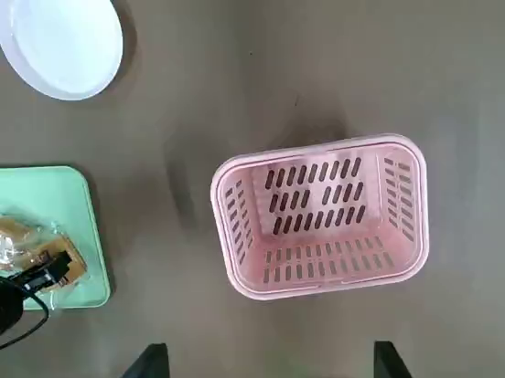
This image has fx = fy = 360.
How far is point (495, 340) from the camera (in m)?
0.683
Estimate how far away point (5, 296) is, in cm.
49.2
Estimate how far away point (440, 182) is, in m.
0.596
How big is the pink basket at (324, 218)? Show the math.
Real size ≈ 27.2 cm
Edge pixels: (218, 231), (426, 203)
Apparent size = sqrt((426 - 218)^2 + (231 - 203)^2) = 210 px
